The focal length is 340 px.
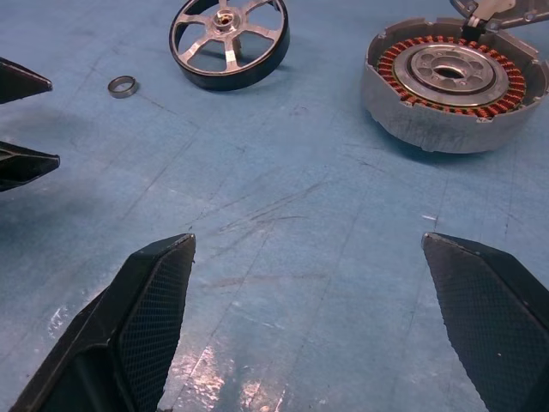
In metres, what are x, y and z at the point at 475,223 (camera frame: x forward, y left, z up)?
(0.170, -0.103, -0.009)

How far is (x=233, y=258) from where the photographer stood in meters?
0.165

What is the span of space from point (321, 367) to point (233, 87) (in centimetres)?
18.3

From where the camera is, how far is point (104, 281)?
0.162 meters

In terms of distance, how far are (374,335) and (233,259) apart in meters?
0.071

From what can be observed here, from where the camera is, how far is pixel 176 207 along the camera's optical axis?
18.3cm

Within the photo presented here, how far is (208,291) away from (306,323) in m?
0.046

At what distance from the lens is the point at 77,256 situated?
0.170 meters

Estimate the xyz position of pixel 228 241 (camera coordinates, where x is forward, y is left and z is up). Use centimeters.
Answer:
(17.0, 2.1, -1.8)

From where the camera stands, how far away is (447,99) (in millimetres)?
178

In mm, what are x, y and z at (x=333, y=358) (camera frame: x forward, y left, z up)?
(137, -25, -62)

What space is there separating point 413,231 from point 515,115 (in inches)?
2.92

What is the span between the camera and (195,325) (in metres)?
0.148

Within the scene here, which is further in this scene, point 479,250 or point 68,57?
point 68,57

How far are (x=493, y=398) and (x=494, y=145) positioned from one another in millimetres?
148

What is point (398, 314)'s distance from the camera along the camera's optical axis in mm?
146

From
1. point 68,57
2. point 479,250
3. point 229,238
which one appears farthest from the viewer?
point 68,57

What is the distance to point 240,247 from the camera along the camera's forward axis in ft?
0.551

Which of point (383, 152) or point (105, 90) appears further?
point (105, 90)

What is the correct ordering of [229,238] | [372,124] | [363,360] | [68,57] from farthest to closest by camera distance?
[68,57], [372,124], [229,238], [363,360]

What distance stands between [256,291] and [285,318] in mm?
18

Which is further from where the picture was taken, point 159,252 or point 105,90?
point 105,90

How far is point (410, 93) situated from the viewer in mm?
185
